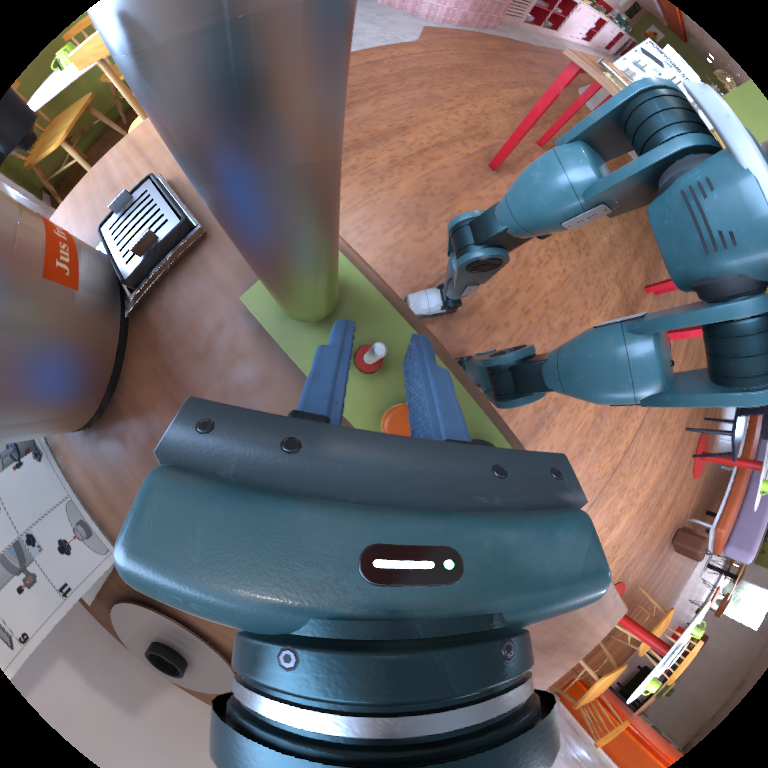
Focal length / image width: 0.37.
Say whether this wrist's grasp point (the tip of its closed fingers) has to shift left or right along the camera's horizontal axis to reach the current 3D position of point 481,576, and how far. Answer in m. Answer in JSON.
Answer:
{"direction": "right", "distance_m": 0.020}

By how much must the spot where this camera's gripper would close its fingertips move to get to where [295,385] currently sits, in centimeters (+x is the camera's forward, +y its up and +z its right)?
(6.3, -2.3, -6.6)

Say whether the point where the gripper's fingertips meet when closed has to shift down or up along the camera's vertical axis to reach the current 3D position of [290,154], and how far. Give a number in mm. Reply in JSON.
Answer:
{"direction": "up", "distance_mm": 25}

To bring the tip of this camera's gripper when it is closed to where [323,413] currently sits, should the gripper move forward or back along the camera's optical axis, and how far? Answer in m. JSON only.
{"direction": "back", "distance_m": 0.066}

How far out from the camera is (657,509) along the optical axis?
1.258 meters

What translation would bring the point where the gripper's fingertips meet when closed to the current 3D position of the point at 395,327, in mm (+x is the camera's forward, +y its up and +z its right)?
(54, 19, 10)

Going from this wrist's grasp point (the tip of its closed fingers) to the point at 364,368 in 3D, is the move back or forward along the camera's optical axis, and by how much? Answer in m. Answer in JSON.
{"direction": "forward", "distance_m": 0.043}

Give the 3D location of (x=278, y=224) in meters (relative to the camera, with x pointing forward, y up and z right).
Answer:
(0.067, 0.044, -0.029)

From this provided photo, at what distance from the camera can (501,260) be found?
0.461m

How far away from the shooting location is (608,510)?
1.146 metres

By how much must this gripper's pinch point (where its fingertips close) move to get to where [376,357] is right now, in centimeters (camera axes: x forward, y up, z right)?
(-0.3, -0.8, -0.2)

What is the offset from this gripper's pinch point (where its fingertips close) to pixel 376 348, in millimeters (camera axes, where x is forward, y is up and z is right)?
(-6, -4, -2)

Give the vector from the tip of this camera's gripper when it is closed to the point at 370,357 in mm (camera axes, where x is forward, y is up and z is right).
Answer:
(9, -7, -6)

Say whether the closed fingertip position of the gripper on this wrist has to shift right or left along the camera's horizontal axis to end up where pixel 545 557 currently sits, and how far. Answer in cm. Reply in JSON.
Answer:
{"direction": "right", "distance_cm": 3.7}

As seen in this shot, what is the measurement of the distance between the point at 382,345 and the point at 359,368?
0.180ft

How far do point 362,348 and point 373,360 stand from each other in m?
0.031

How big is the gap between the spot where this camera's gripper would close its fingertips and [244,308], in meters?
0.129

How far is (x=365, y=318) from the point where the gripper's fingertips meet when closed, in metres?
0.058

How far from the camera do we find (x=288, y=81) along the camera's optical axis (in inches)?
0.99
